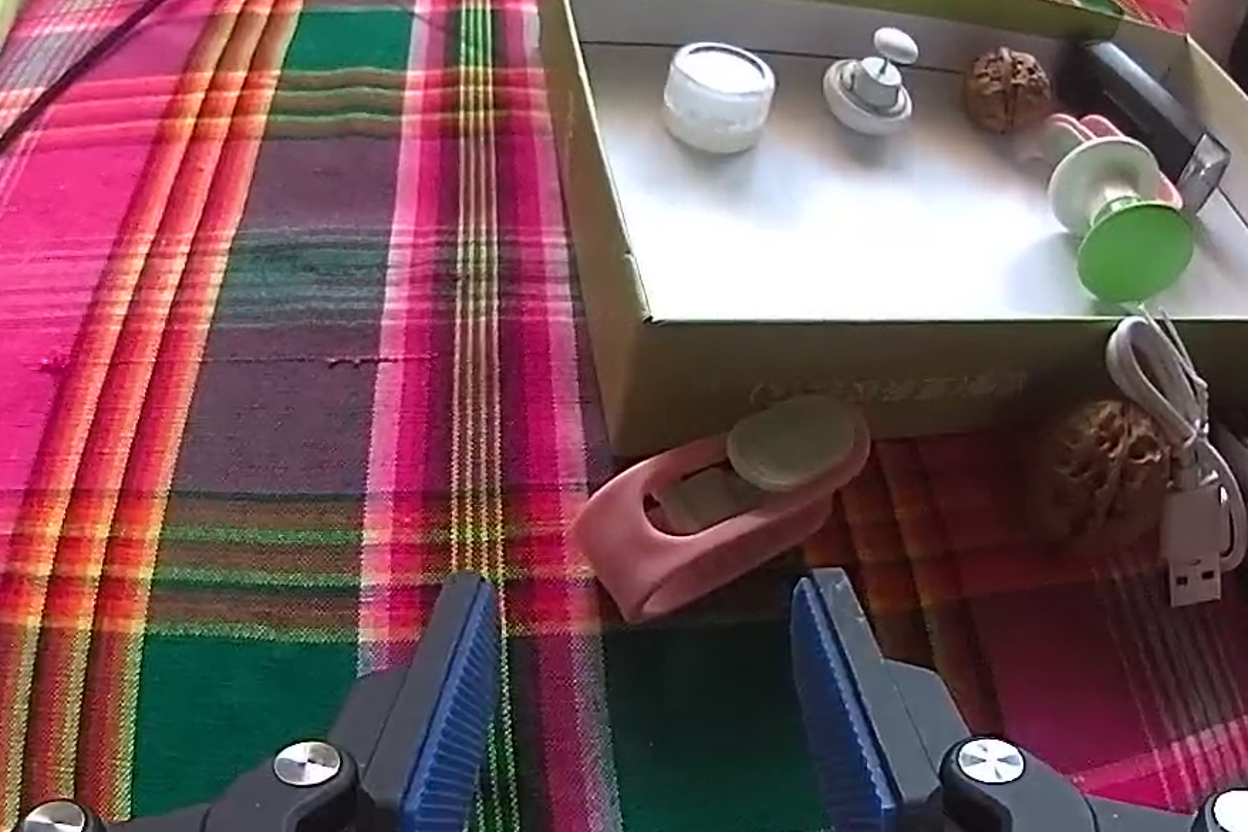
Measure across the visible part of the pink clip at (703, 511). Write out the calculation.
Actual size ~ 5.0 cm
Endpoints: (592, 570), (866, 427)
Size in pixels = sqrt((866 - 592)**2 + (570 - 427)**2) = 309 px
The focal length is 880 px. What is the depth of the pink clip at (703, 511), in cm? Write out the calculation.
Distance = focal length * actual size / size in pixels = 880 * 5.0 / 309 = 14.2 cm
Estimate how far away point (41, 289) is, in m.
0.161
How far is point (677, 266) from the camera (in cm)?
18.9
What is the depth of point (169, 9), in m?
0.236
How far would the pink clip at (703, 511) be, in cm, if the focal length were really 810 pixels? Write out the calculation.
Distance = focal length * actual size / size in pixels = 810 * 5.0 / 309 = 13.1 cm
